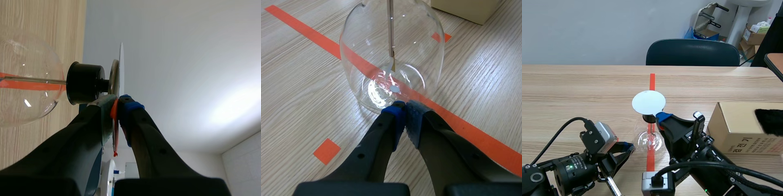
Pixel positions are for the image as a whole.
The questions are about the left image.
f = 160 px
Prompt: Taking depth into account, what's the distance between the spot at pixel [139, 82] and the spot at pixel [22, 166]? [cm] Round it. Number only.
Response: 137

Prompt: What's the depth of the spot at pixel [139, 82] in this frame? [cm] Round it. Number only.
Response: 141

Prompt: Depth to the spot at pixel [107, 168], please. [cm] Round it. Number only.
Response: 215

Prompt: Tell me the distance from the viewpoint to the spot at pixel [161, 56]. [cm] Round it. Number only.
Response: 118

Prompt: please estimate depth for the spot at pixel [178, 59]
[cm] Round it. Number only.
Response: 120

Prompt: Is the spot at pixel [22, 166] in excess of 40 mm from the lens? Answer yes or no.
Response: yes

